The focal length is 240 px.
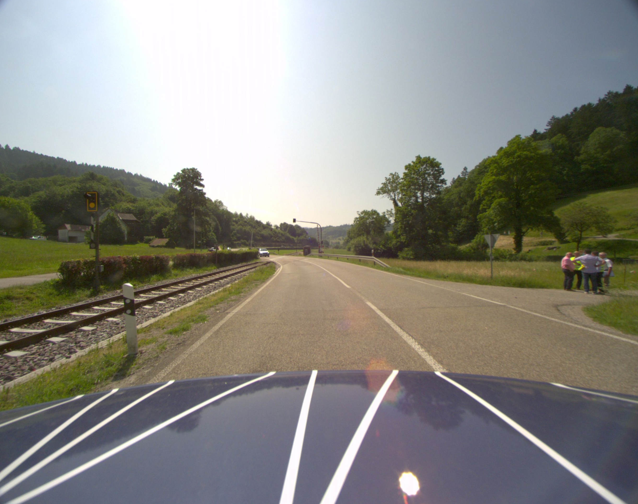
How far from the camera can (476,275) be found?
12343 millimetres

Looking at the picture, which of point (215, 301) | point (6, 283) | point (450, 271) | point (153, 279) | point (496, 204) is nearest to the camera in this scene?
point (215, 301)

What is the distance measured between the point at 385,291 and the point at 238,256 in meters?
23.9

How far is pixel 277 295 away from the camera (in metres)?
8.70

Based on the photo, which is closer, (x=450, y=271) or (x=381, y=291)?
(x=381, y=291)

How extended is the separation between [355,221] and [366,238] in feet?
39.5

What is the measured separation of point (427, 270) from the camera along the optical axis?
15.9 meters

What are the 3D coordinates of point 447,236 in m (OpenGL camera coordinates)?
(21.49, 2.57, -40.52)

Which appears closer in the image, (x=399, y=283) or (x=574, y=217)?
(x=399, y=283)

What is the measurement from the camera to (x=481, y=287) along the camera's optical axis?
9.84 metres

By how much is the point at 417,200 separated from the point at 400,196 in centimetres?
429

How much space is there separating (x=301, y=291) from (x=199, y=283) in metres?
7.24

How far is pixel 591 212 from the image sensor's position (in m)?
44.5

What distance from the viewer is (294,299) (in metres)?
7.92

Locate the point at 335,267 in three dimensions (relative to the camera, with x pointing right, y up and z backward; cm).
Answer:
(117, -118, -1780)

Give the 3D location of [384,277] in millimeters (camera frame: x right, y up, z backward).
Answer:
(3325, -1288, -12271)

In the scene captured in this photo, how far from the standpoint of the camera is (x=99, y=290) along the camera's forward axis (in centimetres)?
1022

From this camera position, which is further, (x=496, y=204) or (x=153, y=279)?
(x=496, y=204)

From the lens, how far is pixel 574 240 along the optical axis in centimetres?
5001

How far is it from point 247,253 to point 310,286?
2341 cm

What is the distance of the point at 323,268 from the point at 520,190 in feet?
139

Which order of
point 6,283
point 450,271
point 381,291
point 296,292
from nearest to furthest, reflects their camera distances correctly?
point 381,291 → point 296,292 → point 6,283 → point 450,271

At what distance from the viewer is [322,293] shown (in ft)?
29.8
